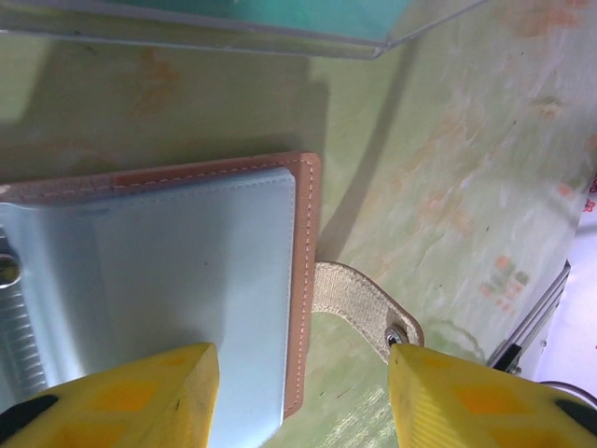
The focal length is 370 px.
Depth of the point at <264, 235> from the viewer in centimetres? Answer: 9.7 centimetres
I want to know how far the point at <306, 138> is from the camera. (in centimetres) Answer: 11.4 centimetres
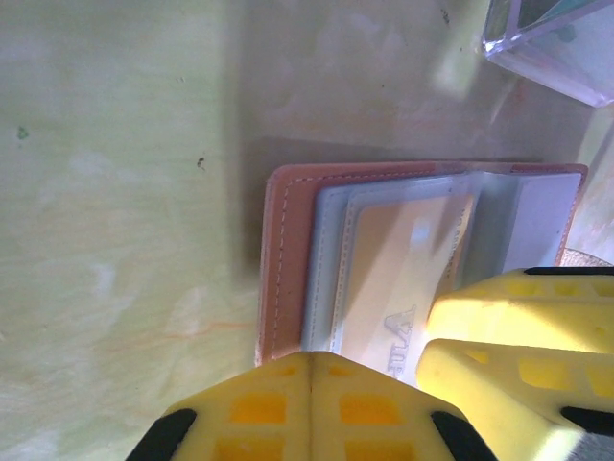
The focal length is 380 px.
Depth of the point at <266, 211> from the viewer in centimetres? Answer: 8.0 centimetres
I want to know how far the point at <383, 406> is from the camera. (in centimetres) Answer: 6.7 centimetres
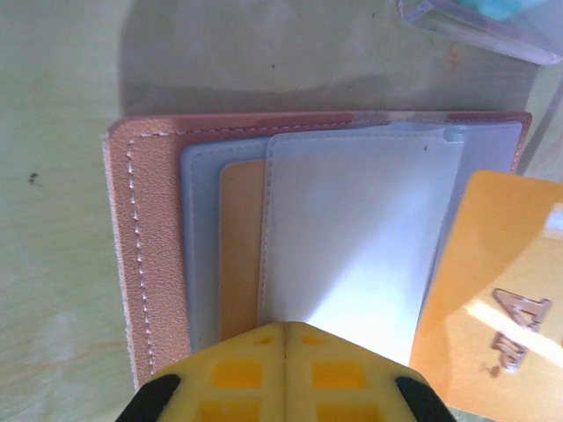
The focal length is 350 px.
Depth of the point at <73, 302> from the viewer in centimetres? Answer: 6.8 centimetres
I want to know how far the point at <69, 166> is from the camera. (in centimetres) Answer: 6.0 centimetres
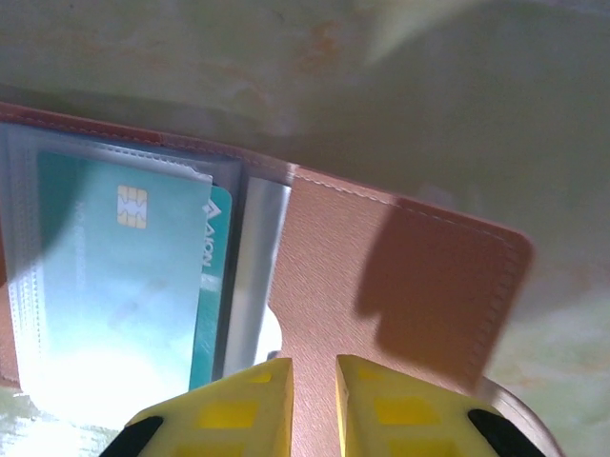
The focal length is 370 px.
Depth of the point at <224, 375> from the viewer in centimetres? Answer: 12.1 centimetres
I want to know how far the point at <464, 339> is from the camera. (in centimetres) Answer: 12.0 centimetres
